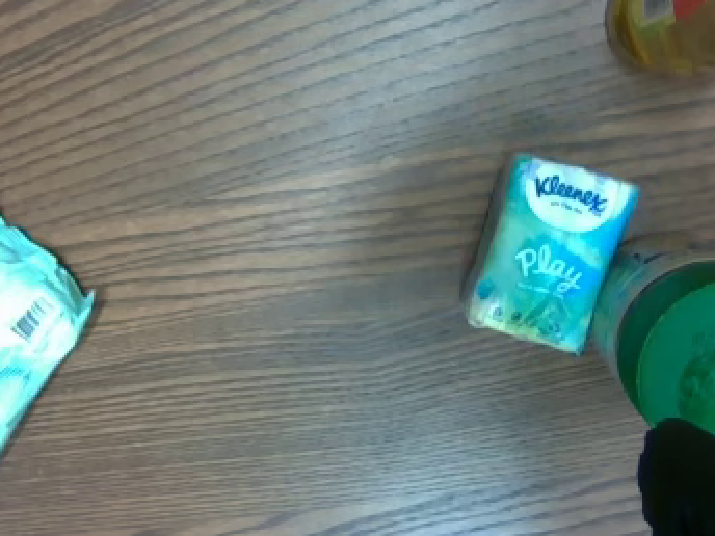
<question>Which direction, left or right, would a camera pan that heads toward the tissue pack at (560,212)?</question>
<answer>right</answer>
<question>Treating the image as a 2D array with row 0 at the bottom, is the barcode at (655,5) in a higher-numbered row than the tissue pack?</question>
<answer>yes</answer>
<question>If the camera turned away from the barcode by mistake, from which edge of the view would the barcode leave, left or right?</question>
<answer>right</answer>
